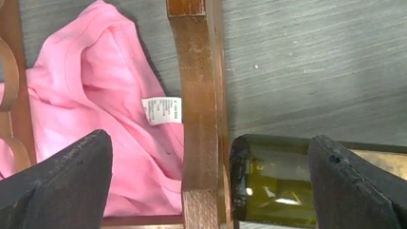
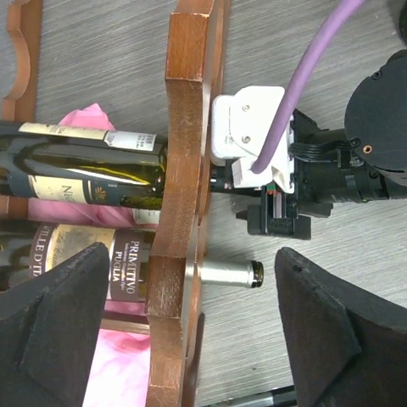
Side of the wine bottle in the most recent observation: left.
